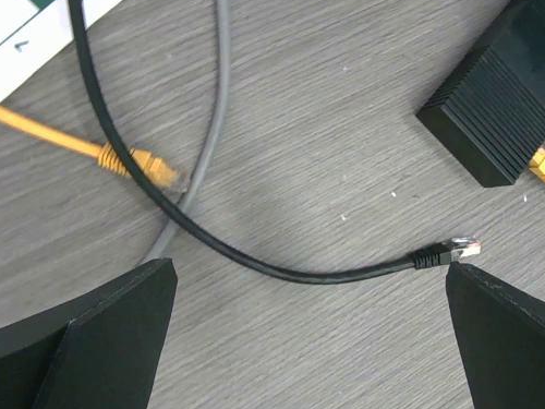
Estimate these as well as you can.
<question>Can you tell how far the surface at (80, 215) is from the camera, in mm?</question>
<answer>approx. 244 millimetres</answer>
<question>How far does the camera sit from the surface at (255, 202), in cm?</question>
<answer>approx. 26.1 centimetres</answer>
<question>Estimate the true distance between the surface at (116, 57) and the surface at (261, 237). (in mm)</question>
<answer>approx. 118 millimetres</answer>
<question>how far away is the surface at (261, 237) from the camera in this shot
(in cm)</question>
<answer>approx. 26.2 centimetres</answer>
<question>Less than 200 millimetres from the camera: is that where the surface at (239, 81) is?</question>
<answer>no</answer>
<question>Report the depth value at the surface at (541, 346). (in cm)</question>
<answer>approx. 8.3 centimetres</answer>
